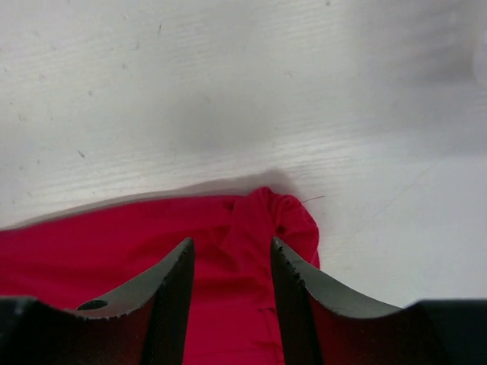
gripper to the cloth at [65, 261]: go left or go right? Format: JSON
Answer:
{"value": "left"}
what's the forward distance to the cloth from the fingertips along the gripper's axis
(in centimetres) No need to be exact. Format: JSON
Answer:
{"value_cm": 3}
